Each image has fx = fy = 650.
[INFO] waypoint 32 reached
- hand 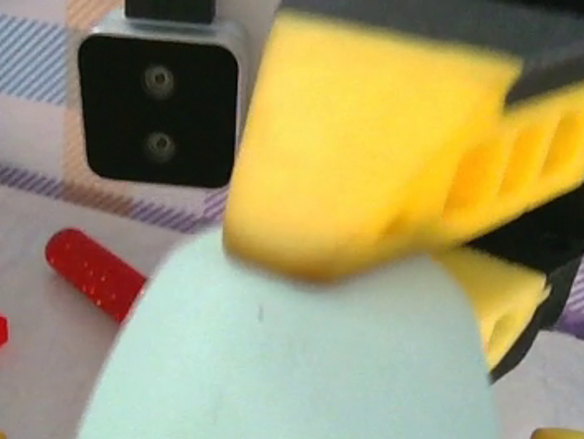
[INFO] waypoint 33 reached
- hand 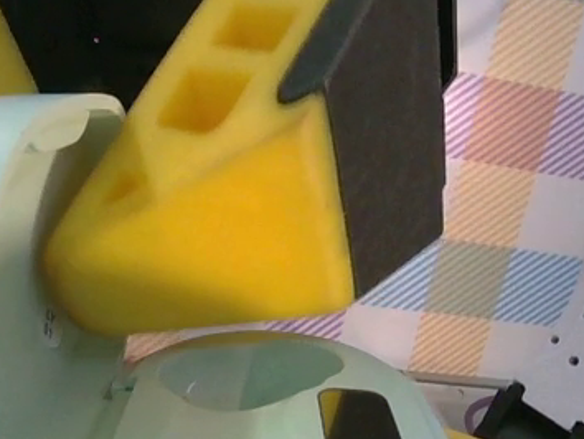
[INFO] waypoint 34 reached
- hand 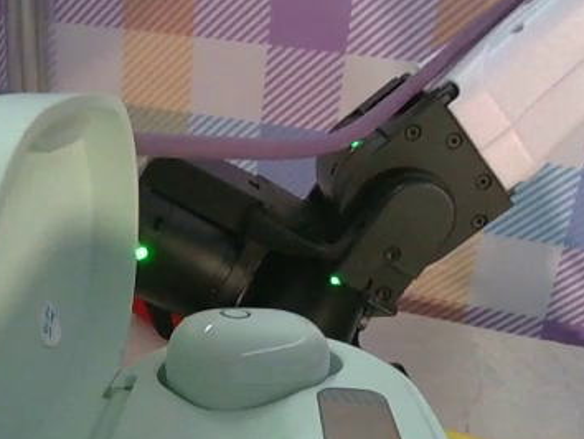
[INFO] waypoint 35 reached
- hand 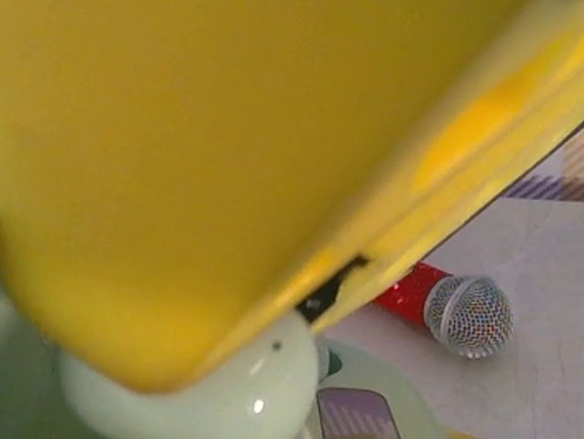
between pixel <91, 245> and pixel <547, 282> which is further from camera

pixel <547, 282>

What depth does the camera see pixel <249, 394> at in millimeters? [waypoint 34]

77

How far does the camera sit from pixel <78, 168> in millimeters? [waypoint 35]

34

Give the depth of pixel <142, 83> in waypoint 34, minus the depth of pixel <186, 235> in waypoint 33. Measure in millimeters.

696

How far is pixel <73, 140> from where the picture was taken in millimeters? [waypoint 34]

81

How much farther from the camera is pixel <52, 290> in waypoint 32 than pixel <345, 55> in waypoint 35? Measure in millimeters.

485

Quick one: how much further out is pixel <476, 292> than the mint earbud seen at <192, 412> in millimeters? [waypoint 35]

350

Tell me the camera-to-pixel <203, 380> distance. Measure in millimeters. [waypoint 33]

84

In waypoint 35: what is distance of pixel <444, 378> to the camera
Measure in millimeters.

399

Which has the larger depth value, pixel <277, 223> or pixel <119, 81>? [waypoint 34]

pixel <119, 81>

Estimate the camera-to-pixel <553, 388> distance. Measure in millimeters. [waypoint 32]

504

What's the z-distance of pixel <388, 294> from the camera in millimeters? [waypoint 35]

439

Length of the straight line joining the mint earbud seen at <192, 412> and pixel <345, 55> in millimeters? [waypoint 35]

26

